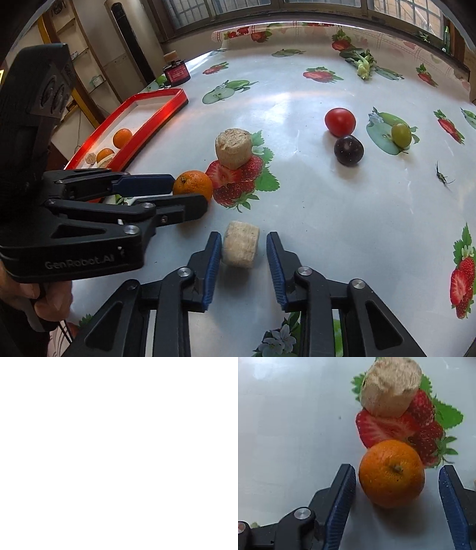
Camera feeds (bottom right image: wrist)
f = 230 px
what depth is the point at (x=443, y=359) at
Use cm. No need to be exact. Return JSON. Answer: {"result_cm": 16}
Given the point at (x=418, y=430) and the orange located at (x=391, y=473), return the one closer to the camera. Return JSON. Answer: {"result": "orange located at (x=391, y=473)"}
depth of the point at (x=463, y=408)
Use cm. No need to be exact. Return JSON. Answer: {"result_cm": 15}
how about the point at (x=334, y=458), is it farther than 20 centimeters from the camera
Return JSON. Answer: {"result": false}
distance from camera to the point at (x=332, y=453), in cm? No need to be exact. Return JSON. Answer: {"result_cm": 14}
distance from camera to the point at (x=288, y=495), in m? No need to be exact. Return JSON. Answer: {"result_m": 0.13}
